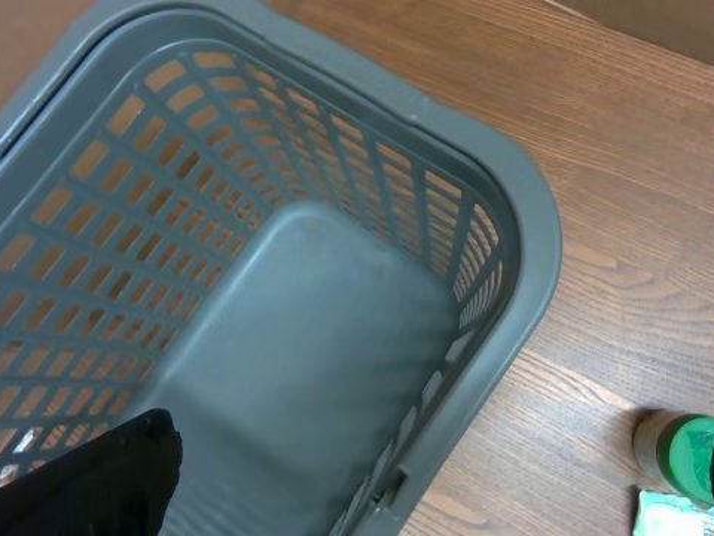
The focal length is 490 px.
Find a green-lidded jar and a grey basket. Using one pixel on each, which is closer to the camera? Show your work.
Green-lidded jar: pixel (674, 439), depth ~ 37.7 cm
Grey basket: pixel (253, 238), depth ~ 50.3 cm
Comparison: 37.7 < 50.3
Answer: green-lidded jar
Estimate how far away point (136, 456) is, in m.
0.084
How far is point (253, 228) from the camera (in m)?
0.499
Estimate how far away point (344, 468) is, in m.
0.451
